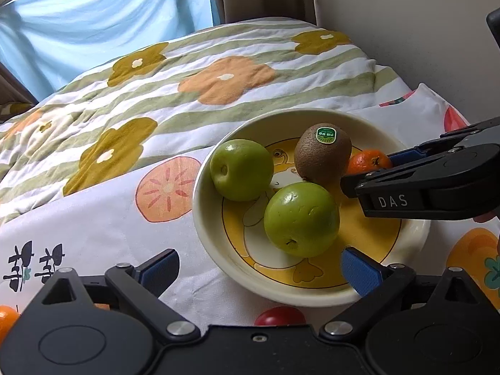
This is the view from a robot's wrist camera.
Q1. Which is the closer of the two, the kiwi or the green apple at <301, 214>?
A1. the green apple

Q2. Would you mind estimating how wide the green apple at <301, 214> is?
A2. roughly 53 millimeters

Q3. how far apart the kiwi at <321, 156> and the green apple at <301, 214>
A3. roughly 70 millimeters

